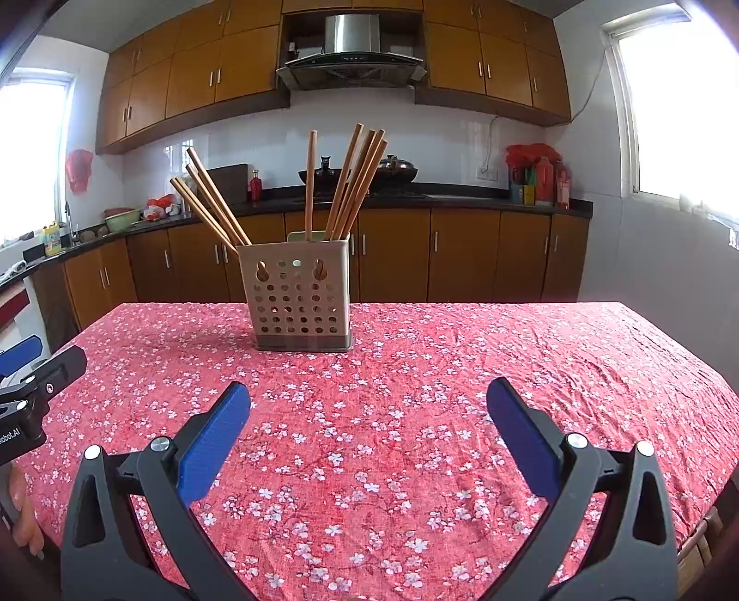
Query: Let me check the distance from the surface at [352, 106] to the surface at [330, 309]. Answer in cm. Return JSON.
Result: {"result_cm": 190.8}
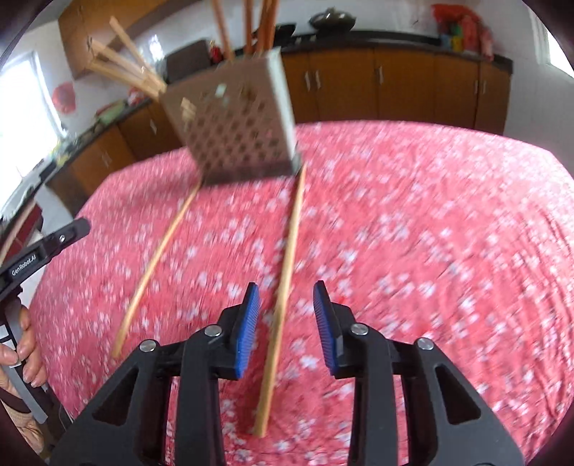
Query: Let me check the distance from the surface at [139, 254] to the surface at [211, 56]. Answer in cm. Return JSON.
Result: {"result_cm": 187.6}
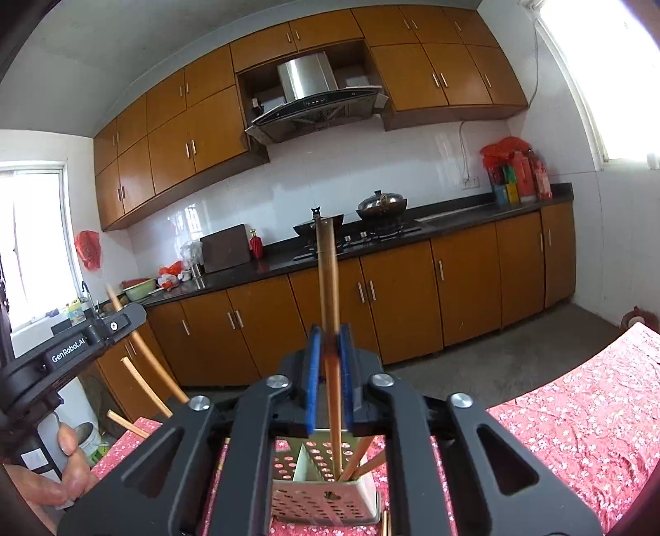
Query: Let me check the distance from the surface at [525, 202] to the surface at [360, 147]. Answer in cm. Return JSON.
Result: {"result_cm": 123.4}
